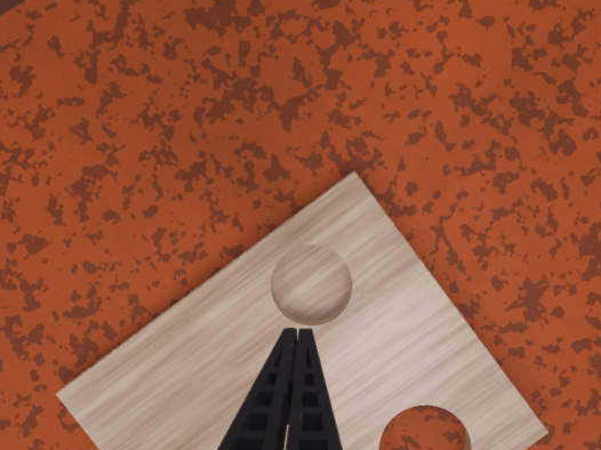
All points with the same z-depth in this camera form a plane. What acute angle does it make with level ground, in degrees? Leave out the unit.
8

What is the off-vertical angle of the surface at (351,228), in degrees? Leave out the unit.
90

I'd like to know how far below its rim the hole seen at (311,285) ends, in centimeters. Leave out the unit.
0.7

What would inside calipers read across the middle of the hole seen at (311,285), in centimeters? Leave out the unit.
3.5

